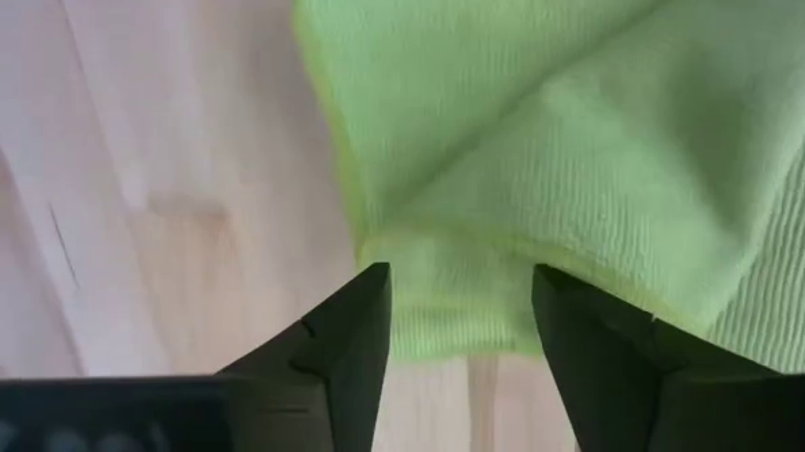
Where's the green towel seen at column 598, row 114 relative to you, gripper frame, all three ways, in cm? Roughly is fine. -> 3 right, 4 up, 2 forward
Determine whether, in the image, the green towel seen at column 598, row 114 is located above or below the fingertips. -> above
